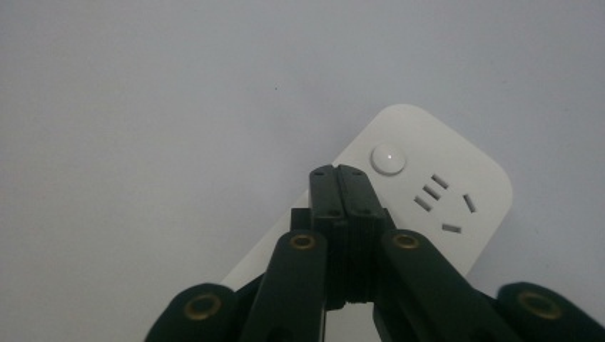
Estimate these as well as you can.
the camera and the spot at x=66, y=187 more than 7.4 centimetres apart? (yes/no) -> Yes
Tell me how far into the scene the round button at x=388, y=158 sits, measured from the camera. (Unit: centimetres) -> 12.9
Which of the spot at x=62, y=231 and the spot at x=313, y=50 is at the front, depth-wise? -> spot at x=62, y=231
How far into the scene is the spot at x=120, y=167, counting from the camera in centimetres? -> 16.0
